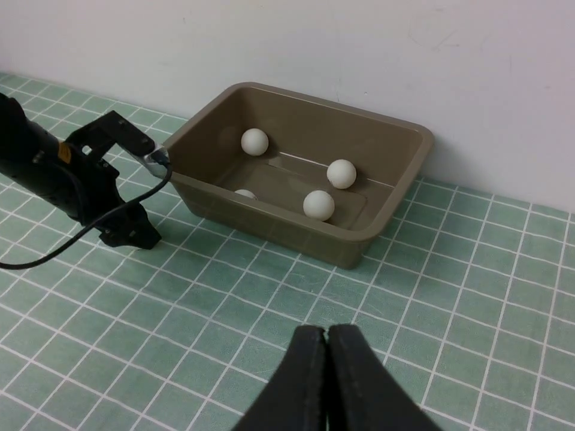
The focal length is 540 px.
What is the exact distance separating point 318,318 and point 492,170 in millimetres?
310

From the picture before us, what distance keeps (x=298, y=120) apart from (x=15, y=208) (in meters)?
0.406

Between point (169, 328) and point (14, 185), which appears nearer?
point (169, 328)

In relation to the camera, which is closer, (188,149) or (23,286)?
(23,286)

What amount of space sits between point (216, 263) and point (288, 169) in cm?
19.8

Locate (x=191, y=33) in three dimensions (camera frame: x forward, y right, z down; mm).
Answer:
(784, -135, -259)

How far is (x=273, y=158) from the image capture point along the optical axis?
812 mm

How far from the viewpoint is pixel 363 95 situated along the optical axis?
72.0 cm

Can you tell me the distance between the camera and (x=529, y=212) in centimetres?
69.5

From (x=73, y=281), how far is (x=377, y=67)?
455 millimetres

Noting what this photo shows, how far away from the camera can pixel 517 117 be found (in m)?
0.641

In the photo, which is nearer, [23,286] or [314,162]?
[23,286]

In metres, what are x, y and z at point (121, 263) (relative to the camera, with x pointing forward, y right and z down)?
(0.676, -0.204, 0.059)

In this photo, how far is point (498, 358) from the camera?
0.546m

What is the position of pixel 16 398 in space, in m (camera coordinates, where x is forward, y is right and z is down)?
(0.554, -0.270, 0.184)

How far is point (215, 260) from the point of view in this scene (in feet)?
2.197

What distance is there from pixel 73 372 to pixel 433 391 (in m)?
0.367

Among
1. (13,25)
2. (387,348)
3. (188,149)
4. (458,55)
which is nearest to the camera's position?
(387,348)

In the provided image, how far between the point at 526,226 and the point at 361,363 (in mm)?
652

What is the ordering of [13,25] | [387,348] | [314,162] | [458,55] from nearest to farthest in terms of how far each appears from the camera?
[387,348], [458,55], [314,162], [13,25]

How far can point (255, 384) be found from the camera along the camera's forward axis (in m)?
0.546

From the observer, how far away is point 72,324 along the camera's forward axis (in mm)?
615

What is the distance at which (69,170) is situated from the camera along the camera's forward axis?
53.0cm
